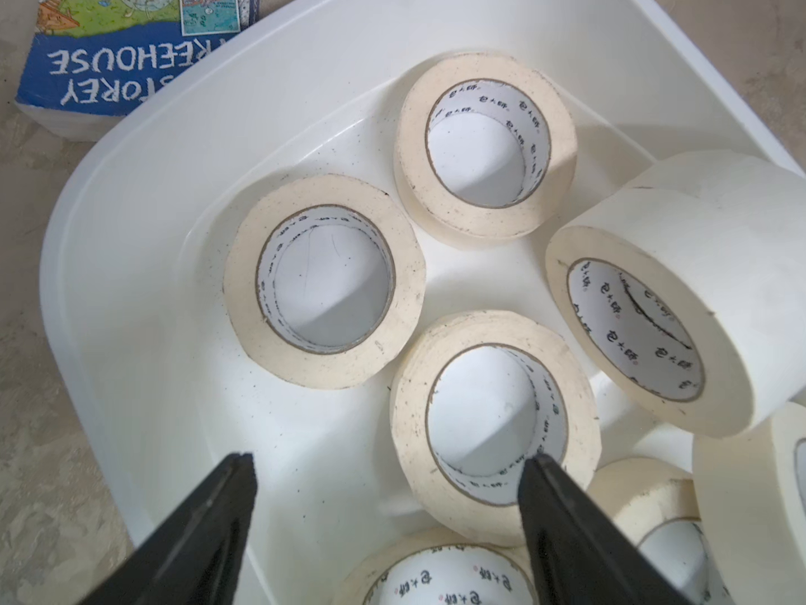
<question>After rotating the image 360 degrees, is the removed roll at pixel column 802, row 538 on the right or left of the art tape roll at pixel column 325, row 279?</question>
<answer>right</answer>
<question>If the gripper were directly over the art tape roll at pixel column 325, row 279 but should be over the removed roll at pixel column 802, row 538, which way should it shift to correct the error, right or left?</question>
<answer>right</answer>
